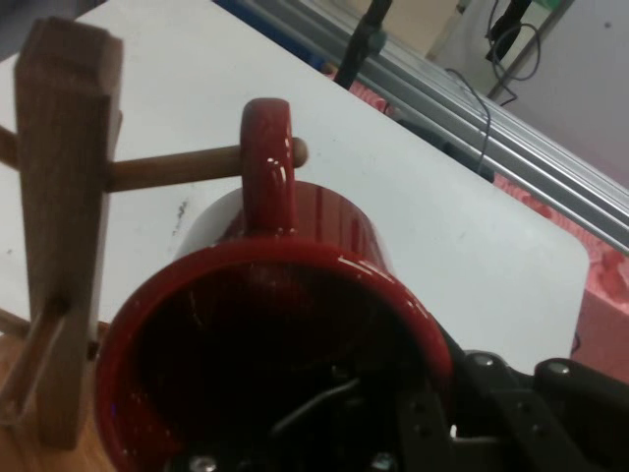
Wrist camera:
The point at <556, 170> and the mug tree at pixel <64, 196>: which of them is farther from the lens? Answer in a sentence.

The farther one is the point at <556, 170>.

